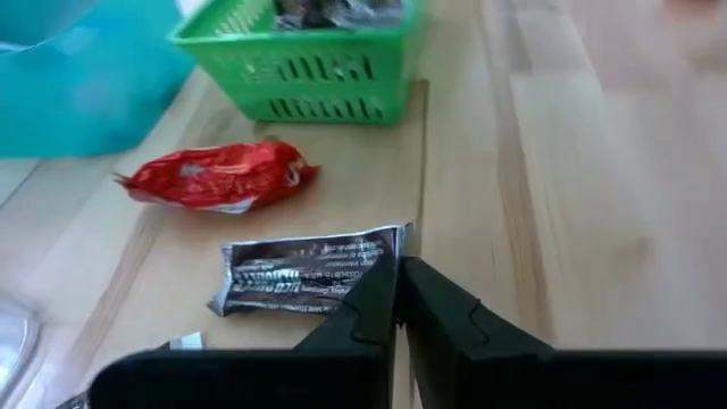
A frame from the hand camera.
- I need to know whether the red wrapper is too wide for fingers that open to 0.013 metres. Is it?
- yes
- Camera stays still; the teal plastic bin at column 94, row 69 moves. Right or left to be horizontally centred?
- right
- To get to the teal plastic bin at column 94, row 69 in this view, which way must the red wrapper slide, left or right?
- left
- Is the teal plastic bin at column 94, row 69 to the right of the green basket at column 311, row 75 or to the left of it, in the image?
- left
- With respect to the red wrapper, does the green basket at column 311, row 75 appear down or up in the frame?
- up
